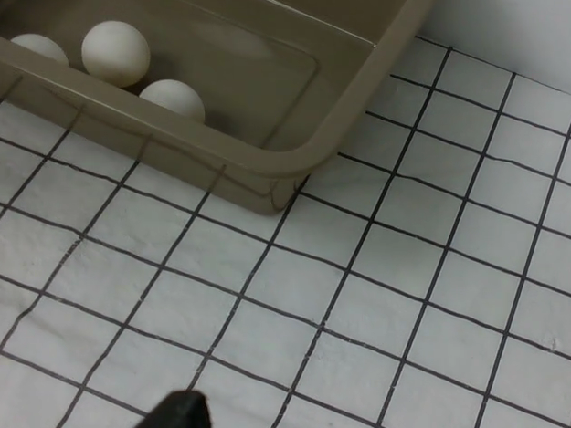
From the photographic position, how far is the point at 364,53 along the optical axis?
0.569 m

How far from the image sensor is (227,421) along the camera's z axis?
41.9cm

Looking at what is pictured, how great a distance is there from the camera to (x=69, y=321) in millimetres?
448

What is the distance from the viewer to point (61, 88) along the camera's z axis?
0.422 m

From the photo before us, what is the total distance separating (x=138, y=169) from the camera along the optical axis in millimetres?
507

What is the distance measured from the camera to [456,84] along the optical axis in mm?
558

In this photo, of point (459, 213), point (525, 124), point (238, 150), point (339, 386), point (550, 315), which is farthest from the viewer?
point (525, 124)

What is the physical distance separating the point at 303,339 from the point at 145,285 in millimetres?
92

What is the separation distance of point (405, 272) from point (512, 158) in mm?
116

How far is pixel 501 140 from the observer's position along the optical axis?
532mm

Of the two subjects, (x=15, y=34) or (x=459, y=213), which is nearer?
(x=459, y=213)

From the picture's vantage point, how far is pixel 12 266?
46.7cm

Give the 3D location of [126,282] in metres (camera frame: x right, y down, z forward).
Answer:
(-0.086, 0.038, 0.463)

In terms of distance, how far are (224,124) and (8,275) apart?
155mm

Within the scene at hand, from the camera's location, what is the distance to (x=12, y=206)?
0.489m

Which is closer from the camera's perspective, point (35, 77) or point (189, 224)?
point (35, 77)

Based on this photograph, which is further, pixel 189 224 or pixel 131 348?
pixel 189 224

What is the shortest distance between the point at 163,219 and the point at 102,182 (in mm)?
45

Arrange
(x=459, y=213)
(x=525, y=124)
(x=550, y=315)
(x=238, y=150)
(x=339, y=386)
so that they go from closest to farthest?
(x=238, y=150) < (x=339, y=386) < (x=550, y=315) < (x=459, y=213) < (x=525, y=124)

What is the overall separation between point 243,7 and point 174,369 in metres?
0.274

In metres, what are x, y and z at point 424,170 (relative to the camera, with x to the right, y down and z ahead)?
(0.087, -0.028, 0.515)

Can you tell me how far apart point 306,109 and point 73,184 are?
15.1cm

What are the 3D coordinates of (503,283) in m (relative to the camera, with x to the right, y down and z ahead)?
(0.126, 0.040, 0.470)
